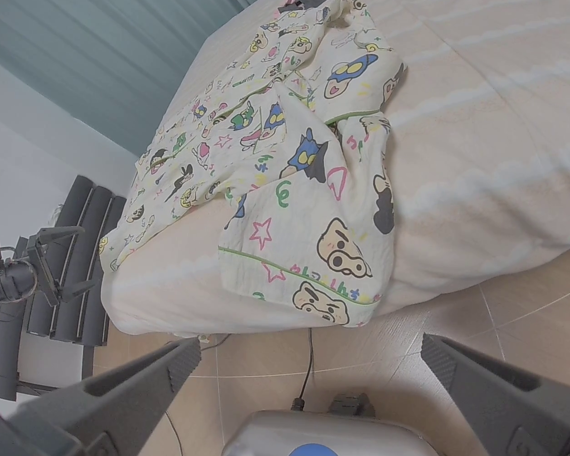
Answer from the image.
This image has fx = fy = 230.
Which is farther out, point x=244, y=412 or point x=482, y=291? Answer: point x=244, y=412
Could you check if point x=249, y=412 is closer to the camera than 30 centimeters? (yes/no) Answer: no
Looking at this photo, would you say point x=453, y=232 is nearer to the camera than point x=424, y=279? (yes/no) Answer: yes
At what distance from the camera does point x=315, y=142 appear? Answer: approximately 17.3 centimeters
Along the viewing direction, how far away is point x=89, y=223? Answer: approximately 153.5 centimeters
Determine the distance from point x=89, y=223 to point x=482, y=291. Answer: approximately 225.9 centimeters
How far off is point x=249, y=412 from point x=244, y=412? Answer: approximately 2.1 centimeters
